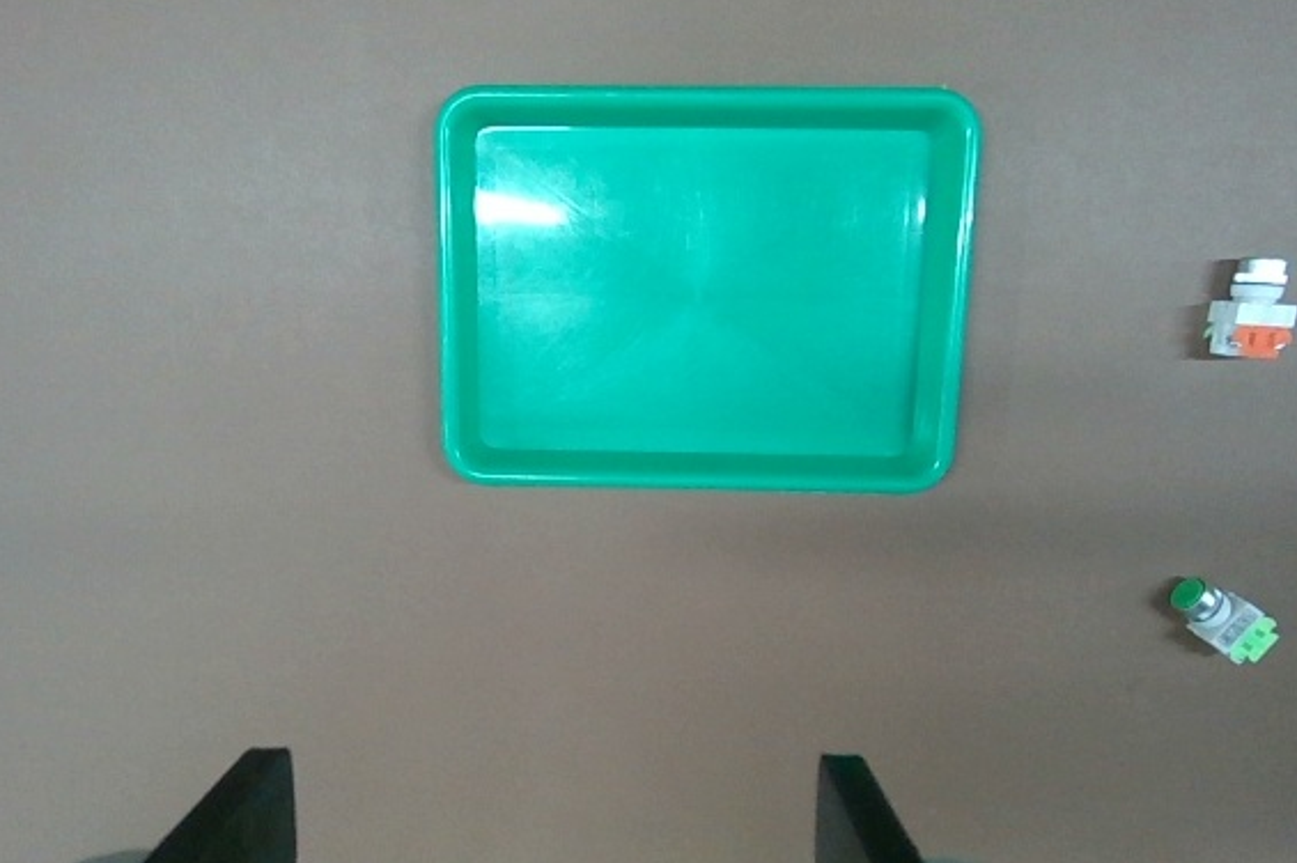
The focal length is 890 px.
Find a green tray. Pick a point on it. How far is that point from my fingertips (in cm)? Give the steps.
Where the fingertips would meet: pixel (557, 807), depth ≈ 16.4 cm
Green tray: pixel (705, 288), depth ≈ 58.8 cm
Ahead = object depth - fingertip depth = 58.8 - 16.4 = 42.4 cm
Right of the fingertips ≈ 7.1 cm
Down from the fingertips ≈ -18.3 cm
Distance = √(ahead² + right² + down²) = √(42.4² + 7.1² + (-18.3)²) = 46.7 cm
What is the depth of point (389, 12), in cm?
56.0
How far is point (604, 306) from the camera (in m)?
0.593
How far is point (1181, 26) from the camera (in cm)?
54.7
